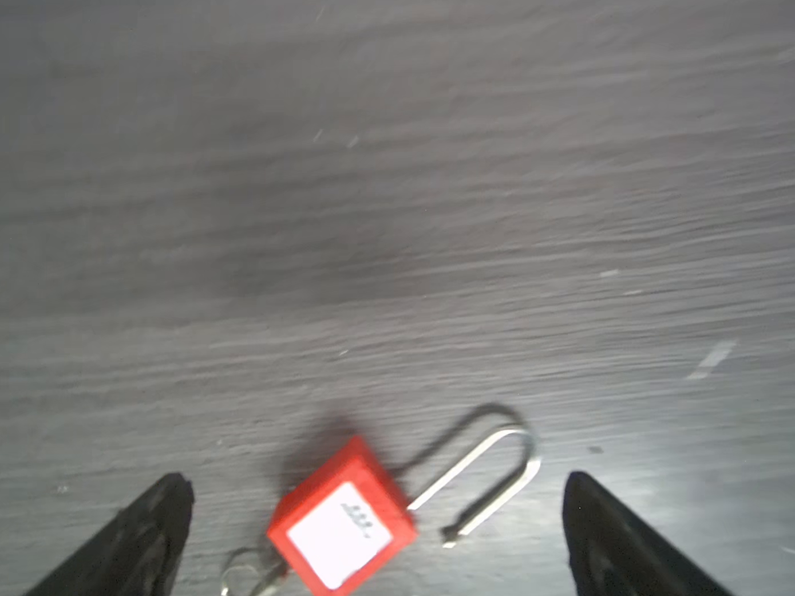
how far to the lone red lock at (x=343, y=536) from the fingertips
In centimeters, please. A rough figure will do. Number only. 7
